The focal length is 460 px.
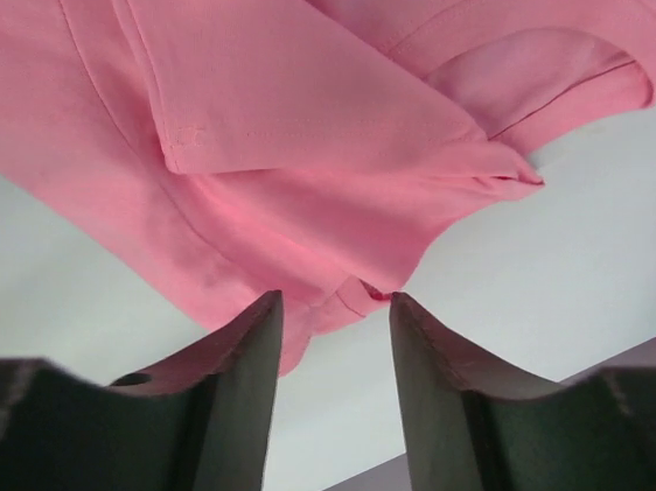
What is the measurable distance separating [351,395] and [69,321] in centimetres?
18.0

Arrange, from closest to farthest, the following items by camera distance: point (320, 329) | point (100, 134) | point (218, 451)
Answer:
1. point (218, 451)
2. point (100, 134)
3. point (320, 329)

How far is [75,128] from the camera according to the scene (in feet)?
0.548

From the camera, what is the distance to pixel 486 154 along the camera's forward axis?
7.58 inches

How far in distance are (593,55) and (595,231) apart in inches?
4.31

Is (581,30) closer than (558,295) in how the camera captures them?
Yes

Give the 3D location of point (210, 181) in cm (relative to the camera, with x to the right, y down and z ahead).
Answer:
(-4.7, -2.6, 18.6)

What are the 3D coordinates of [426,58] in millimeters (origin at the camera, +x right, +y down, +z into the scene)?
(38, -73, 175)

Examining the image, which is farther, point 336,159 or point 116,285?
point 116,285

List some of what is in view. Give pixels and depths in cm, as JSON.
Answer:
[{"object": "pink shirt", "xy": [251, 105], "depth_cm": 16.6}, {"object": "round collar", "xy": [542, 25], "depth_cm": 17.6}]

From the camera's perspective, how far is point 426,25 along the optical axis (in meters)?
0.167

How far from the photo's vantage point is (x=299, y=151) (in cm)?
17.9

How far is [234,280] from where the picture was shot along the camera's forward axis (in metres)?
0.216

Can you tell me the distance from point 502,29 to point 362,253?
0.349ft

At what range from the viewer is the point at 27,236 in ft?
0.657

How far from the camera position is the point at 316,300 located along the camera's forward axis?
237 millimetres

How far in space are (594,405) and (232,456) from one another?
6.8 cm

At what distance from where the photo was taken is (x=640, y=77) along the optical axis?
19.8cm
